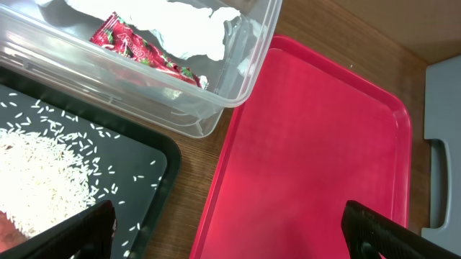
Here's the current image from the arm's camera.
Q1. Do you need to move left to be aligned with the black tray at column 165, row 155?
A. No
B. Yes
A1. B. Yes

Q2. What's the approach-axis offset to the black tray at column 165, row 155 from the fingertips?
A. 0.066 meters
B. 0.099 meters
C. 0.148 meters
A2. C. 0.148 meters

